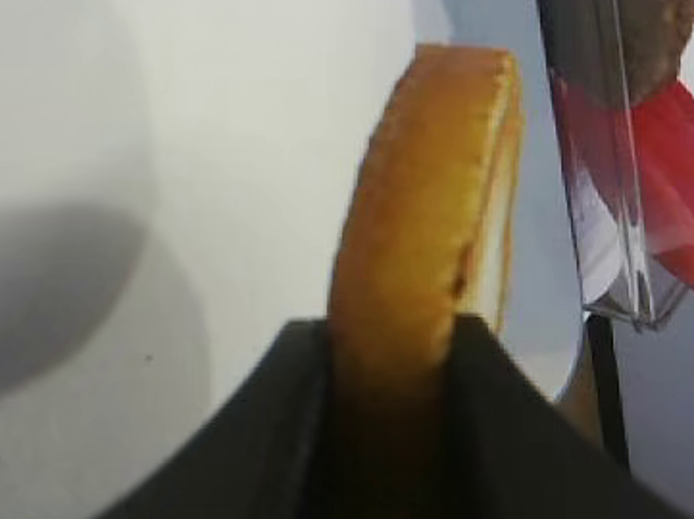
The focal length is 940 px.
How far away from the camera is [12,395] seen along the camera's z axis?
185 mm

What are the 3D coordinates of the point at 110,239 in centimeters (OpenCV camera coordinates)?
(-5.0, -0.4, 20.0)

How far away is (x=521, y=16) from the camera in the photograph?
0.294 metres

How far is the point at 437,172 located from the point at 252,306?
5.03 inches

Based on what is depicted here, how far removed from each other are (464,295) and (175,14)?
126 mm

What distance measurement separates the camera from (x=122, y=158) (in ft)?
0.656

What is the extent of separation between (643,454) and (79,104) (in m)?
2.612

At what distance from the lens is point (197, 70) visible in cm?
21.5

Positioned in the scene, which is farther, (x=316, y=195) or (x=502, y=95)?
(x=316, y=195)

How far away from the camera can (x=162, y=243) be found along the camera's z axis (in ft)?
0.693

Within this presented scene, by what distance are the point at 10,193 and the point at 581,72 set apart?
0.620ft

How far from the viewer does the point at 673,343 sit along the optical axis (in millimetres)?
2342

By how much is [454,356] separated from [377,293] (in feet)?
0.037

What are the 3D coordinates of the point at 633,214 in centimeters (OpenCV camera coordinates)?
(9.5, -1.5, 30.8)

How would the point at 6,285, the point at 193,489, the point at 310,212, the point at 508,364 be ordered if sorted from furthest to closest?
the point at 310,212, the point at 6,285, the point at 508,364, the point at 193,489

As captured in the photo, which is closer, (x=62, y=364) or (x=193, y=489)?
(x=193, y=489)

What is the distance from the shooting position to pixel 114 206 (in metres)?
0.200

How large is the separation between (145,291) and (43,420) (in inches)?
1.34

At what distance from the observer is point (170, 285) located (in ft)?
0.701

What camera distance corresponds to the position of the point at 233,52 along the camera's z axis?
0.731 feet

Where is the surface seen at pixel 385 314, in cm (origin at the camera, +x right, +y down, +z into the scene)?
(0.4, 0.6, 10.7)

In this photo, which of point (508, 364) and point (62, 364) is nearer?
point (508, 364)

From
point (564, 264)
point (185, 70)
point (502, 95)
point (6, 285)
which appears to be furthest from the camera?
point (564, 264)
